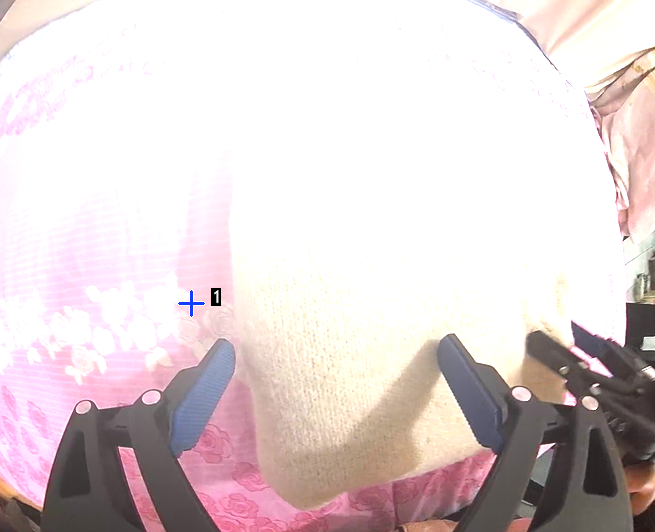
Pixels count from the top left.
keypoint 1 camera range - 177mm
